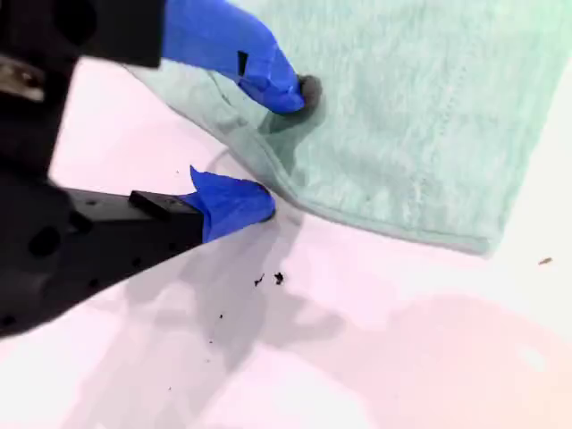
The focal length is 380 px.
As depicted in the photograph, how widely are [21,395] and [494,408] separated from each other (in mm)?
186

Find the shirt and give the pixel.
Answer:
(420, 117)

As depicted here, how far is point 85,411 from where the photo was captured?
0.155 metres

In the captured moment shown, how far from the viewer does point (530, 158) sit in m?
0.110

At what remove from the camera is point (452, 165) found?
0.372ft

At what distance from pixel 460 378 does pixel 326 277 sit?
4.8cm

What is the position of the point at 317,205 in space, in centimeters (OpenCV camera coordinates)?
(0.4, -0.1, 13.2)

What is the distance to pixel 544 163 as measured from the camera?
10.9 cm

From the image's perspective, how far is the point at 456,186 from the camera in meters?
0.114

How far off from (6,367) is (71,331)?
42mm

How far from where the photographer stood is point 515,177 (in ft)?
0.360

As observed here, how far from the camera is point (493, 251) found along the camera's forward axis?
108 millimetres

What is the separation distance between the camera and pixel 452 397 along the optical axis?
4.12 inches

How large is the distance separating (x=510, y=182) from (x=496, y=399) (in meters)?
0.063

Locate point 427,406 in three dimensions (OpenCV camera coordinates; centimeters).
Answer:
(3.3, 6.0, 10.7)
